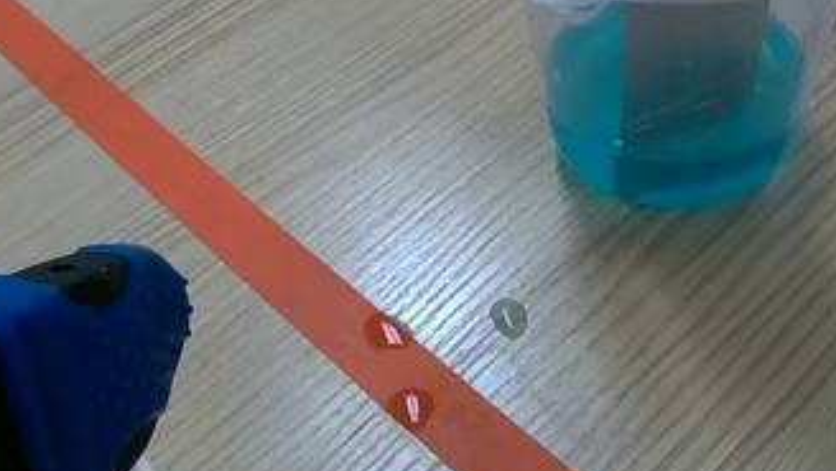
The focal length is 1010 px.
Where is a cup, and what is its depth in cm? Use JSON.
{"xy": [732, 70], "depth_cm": 24.7}
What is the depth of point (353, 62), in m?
0.35
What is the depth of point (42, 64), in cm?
36.4
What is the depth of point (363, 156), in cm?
32.0
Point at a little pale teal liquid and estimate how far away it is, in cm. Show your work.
Pixel: (714, 148)
Edge pixels: (549, 95), (798, 122)
Size in the image = √((798 - 549)² + (122 - 95)²) = 250 px
Physical size ≈ 6.8 cm
Depth = focal length · physical size / size in the image = 1010 · 6.8 / 250 = 27.5 cm
